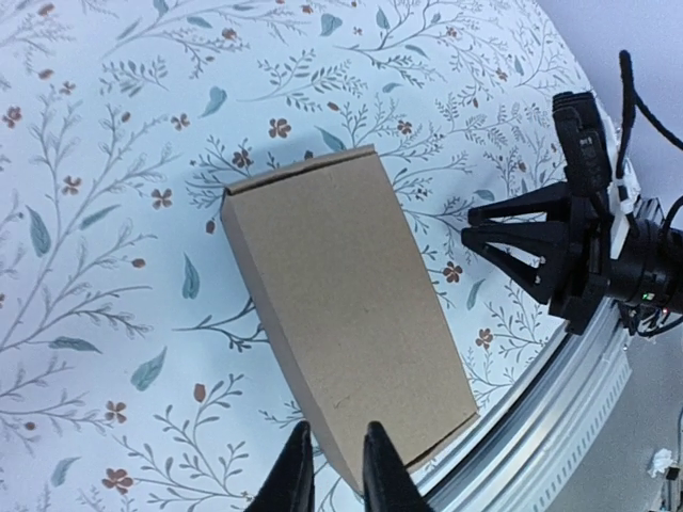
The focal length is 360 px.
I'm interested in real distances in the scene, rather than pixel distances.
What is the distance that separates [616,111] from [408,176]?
1.591ft

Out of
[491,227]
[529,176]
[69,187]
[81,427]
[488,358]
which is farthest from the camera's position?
[529,176]

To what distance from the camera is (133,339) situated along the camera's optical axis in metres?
0.186

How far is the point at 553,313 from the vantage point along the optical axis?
21.0cm

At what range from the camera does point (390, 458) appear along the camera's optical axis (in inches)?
3.03

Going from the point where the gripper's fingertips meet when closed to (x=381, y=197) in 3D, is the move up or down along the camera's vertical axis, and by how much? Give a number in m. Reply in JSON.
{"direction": "up", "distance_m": 0.082}

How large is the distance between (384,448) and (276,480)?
0.029 m

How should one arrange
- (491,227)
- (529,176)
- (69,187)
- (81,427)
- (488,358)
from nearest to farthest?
(81,427), (69,187), (491,227), (488,358), (529,176)

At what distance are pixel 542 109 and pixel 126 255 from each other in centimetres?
45.3

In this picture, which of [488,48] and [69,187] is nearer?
[69,187]

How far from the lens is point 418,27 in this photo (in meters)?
0.317

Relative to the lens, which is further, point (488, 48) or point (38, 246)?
point (488, 48)

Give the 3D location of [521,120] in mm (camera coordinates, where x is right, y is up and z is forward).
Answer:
(202, 145, 350)

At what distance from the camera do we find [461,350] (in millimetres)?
267

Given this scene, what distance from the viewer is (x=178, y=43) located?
0.224 meters

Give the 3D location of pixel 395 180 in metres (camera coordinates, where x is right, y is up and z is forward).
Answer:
(0.043, 0.053, 0.270)

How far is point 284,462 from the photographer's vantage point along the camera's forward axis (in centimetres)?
7.4

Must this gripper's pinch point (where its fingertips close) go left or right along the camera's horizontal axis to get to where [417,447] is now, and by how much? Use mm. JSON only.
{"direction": "right", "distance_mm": 45}

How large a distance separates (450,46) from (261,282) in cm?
32.0

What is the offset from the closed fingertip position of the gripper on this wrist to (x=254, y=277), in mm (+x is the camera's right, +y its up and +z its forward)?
(-42, 39, 87)

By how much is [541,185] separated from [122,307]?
39.0 cm

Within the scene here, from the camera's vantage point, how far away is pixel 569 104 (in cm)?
14.4

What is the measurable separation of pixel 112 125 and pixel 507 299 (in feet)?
1.102

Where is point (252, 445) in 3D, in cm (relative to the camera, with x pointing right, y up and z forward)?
(-5.3, -12.0, 19.9)

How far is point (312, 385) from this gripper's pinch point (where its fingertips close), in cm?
7.9

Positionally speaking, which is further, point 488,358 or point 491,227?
point 488,358

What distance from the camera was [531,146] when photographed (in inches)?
13.69
